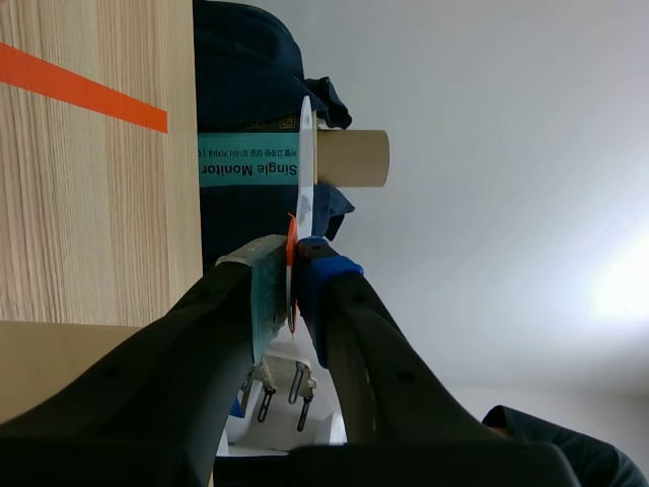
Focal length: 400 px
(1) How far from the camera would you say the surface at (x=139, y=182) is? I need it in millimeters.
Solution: 312
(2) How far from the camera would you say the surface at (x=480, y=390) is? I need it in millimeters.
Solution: 2186
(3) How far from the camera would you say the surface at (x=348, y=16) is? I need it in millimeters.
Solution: 754
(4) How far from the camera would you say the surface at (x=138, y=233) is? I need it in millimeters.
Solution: 310
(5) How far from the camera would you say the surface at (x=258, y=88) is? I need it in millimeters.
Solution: 451
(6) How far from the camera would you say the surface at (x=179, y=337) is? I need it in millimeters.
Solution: 72
